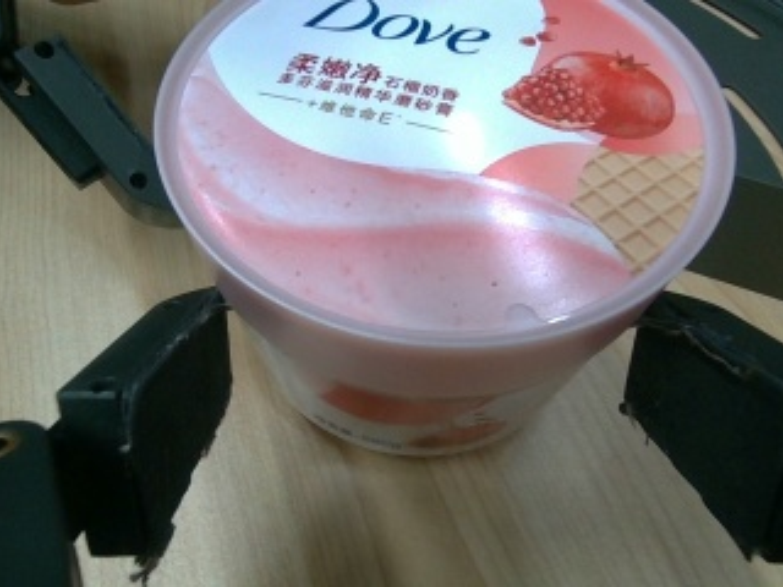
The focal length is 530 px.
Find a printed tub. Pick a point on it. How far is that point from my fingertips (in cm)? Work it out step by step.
Where the fingertips would meet: pixel (418, 324), depth ~ 11.2 cm
Printed tub: pixel (446, 165), depth ~ 7.2 cm
Forward = object depth - fingertip depth = 7.2 - 11.2 = -4.0 cm
Right of the fingertips ~ 0.1 cm
Down from the fingertips ~ -2.4 cm
Straight-line distance = sqrt(forward**2 + right**2 + down**2) = sqrt((-4.0)**2 + 0.1**2 + (-2.4)**2) = 4.7 cm
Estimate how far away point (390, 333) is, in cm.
6.2
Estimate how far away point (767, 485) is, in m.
0.065
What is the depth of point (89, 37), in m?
0.227
